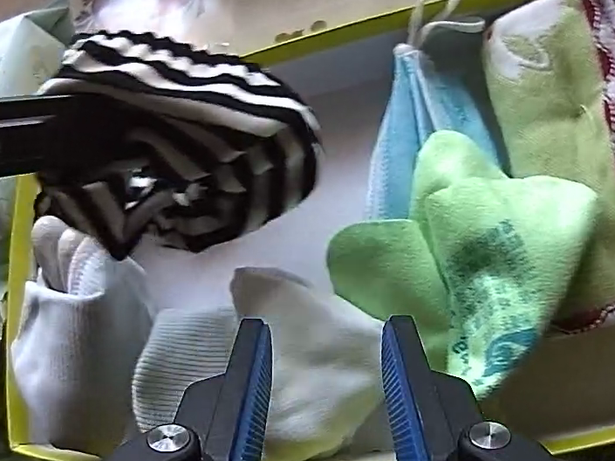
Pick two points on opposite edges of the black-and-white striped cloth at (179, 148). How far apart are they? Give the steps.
Real size ≈ 6.3 cm
Endpoints: (177, 246), (182, 43)
Apparent size = √((182 − 177)² + (246 − 43)²) = 203 px
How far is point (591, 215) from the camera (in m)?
0.137
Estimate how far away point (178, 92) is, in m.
0.136
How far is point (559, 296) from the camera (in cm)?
12.6
